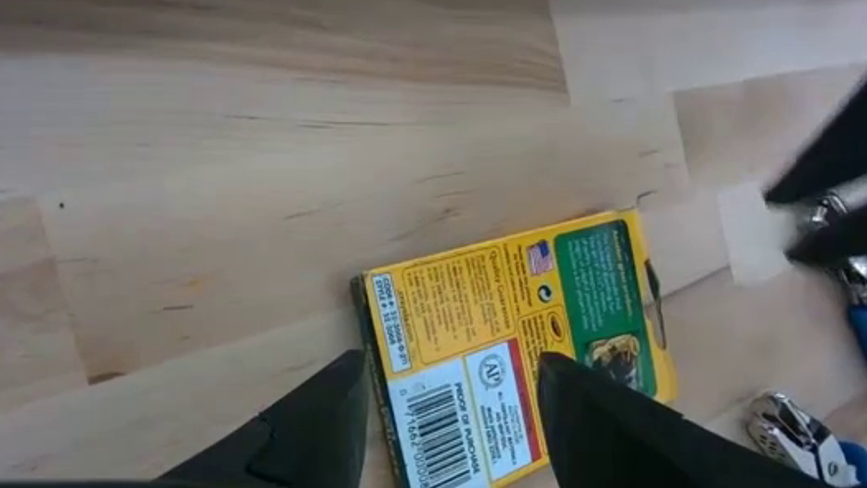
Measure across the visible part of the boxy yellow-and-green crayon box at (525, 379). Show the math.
Physical size ≈ 6.9 cm
Edges: (491, 241), (546, 464)
Size in the image = sqrt((546 - 491)^2 + (464 - 241)^2) = 230 px
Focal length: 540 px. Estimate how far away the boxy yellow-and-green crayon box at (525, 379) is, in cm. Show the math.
Depth = focal length * physical size / size in the image = 540 * 6.9 / 230 = 16.2 cm
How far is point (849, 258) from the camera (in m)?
0.114
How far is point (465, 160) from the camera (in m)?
0.165
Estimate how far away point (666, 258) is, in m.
0.204
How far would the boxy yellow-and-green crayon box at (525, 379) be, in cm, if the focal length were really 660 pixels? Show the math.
Depth = focal length * physical size / size in the image = 660 * 6.9 / 230 = 19.8 cm
